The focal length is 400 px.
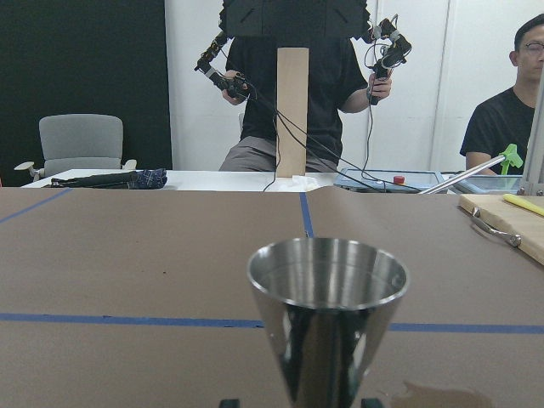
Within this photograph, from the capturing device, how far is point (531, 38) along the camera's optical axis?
154.7cm

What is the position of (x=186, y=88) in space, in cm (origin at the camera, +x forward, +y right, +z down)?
(240.6, -52.3, -71.5)

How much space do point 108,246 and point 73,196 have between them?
252 mm

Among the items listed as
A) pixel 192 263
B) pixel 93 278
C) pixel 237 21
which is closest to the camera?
pixel 93 278

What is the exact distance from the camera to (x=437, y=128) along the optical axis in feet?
8.16

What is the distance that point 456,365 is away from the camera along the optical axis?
25.2cm

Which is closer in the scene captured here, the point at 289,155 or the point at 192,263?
the point at 192,263

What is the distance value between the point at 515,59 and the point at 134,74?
193.0cm

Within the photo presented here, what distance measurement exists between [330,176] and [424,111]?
1494 millimetres

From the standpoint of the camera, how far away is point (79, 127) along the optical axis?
7.247 ft

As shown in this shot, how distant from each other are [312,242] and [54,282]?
1.012 feet

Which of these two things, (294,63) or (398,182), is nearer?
(398,182)

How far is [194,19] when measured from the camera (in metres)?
2.30

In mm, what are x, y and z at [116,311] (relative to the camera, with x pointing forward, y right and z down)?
(311, -123, 83)

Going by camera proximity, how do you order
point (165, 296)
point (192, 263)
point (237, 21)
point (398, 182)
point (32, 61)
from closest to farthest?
point (165, 296) → point (192, 263) → point (398, 182) → point (237, 21) → point (32, 61)

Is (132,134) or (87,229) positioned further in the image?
(132,134)

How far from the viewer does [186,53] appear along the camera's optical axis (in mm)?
2351

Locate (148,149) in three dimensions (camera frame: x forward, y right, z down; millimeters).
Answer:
(2396, -752, -346)

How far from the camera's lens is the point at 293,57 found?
1.18m

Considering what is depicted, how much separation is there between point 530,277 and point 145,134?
2.29 meters

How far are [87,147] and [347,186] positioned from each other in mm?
1740

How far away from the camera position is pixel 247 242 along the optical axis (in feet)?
1.49

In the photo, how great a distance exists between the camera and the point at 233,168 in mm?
1420
